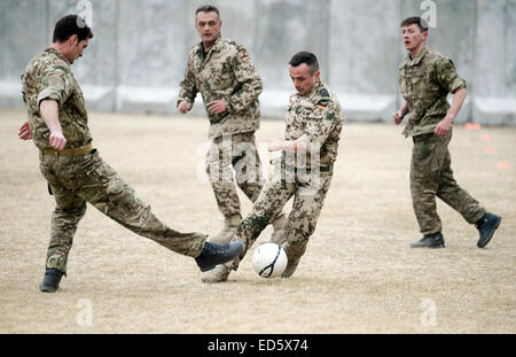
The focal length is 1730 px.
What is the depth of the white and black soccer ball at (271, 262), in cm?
1310.2
